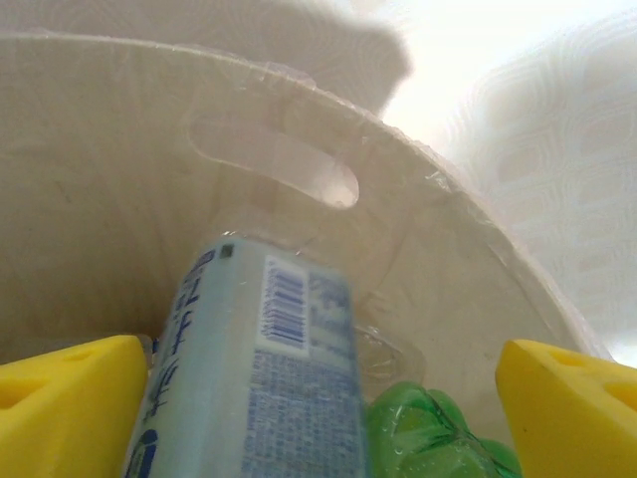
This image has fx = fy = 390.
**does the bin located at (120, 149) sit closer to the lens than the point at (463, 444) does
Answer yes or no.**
No.

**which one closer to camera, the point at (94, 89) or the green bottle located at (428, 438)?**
green bottle located at (428, 438)

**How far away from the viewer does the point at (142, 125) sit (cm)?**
17.7

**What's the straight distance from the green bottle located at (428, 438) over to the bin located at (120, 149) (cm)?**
17.4

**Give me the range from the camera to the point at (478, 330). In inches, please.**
5.8

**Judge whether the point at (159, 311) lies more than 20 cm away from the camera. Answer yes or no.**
Yes.

